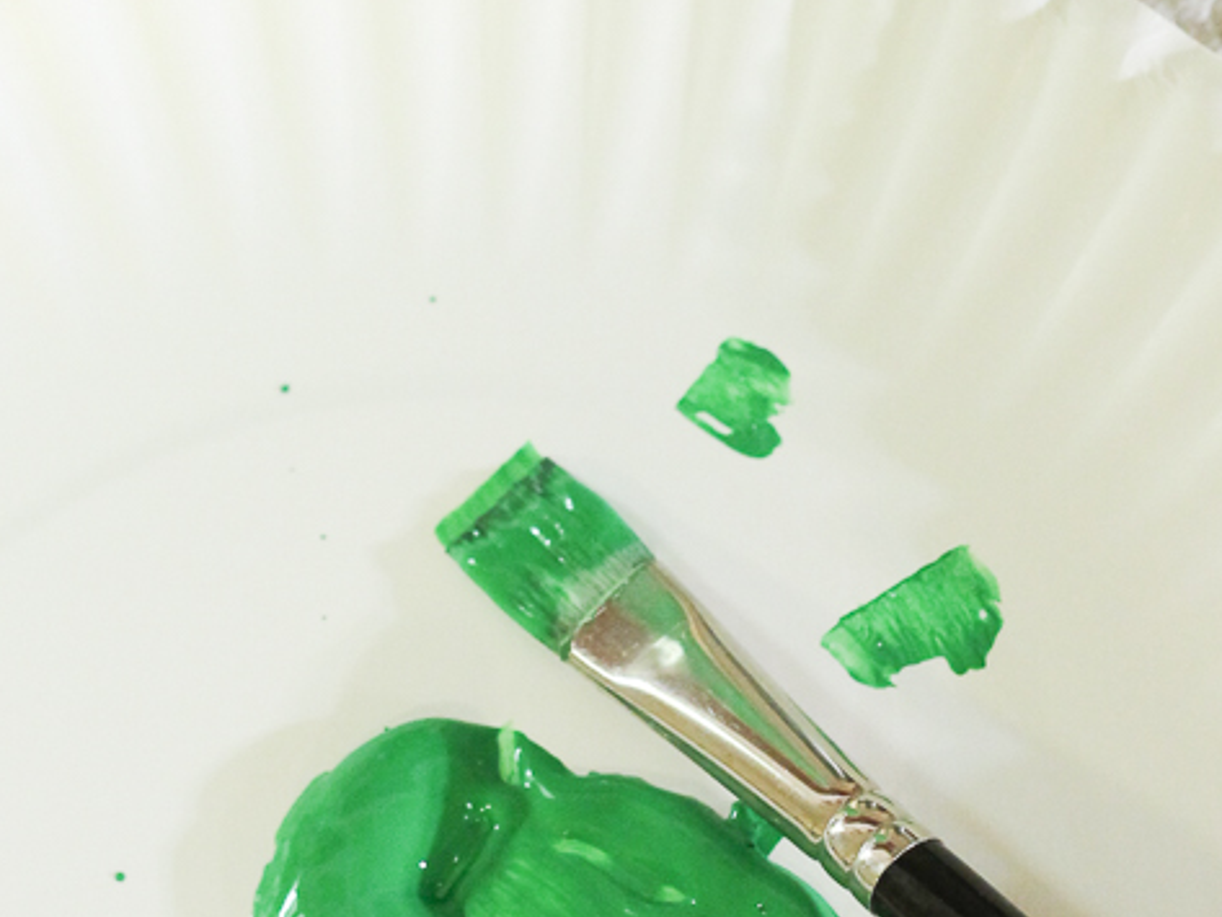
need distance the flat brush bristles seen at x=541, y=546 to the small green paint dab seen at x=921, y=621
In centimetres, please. 3.3
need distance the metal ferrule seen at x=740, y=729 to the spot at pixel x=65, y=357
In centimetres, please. 7.0
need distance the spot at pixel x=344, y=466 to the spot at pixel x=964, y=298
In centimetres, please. 5.6
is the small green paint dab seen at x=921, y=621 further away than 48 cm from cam No
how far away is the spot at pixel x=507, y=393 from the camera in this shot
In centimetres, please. 36.6
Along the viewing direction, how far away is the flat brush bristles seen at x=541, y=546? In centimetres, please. 35.7
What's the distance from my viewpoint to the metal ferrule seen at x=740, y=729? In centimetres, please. 34.6
